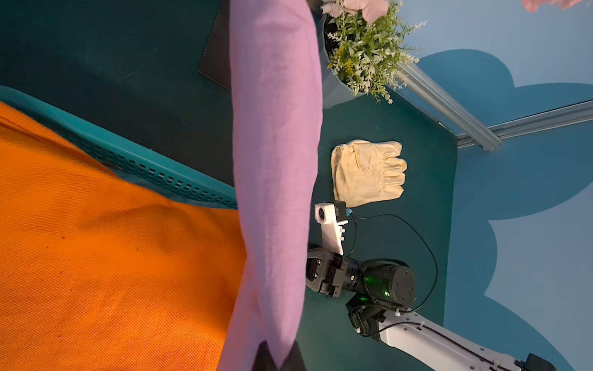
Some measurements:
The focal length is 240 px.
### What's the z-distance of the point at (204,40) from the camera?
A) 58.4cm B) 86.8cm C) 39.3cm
C

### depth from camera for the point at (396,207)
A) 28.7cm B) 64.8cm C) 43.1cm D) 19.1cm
B

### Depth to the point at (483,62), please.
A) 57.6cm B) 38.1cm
A

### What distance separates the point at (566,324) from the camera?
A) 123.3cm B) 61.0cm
B

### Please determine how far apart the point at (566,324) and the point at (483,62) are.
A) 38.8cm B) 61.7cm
B

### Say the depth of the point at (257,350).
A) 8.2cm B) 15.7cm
A

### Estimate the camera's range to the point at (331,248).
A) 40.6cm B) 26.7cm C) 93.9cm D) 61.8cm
A

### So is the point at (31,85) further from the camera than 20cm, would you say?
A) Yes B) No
A

